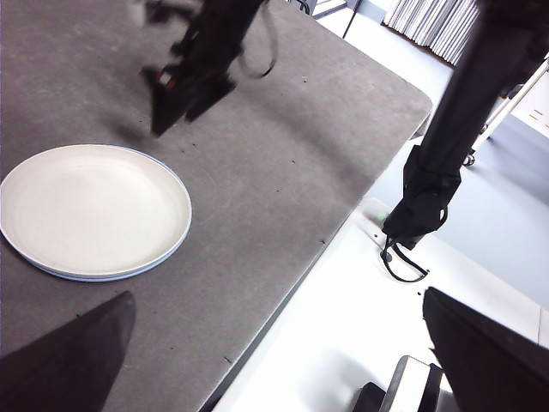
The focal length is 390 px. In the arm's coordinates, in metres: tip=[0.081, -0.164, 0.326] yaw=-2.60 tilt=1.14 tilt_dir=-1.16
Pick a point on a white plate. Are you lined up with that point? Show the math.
White plate: at (92, 212)
Where the gripper would land if lowered vertically: below the picture
Offset right in the picture ≈ -0.156 m
Offset up in the picture ≈ 0.259 m
Picture right, in the arm's axes = (cos(yaw), sin(yaw)) = (cos(-2.60), sin(-2.60)) = (-0.857, -0.516)
Picture up, in the arm's axes = (-sin(yaw), cos(yaw)) = (0.516, -0.857)
Move = offset right · picture right + offset up · picture up = -0.156 · (-0.857, -0.516) + 0.259 · (0.516, -0.857) = (0.267, -0.141) m
Target = tip + move = (0.081, -0.164) + (0.267, -0.141) = (0.348, -0.305) m
Length of the move = √(0.267² + (-0.141)²) = 0.302 m
Lined up (within 0.02 m)? 0.302 ≥ 0.02, so no
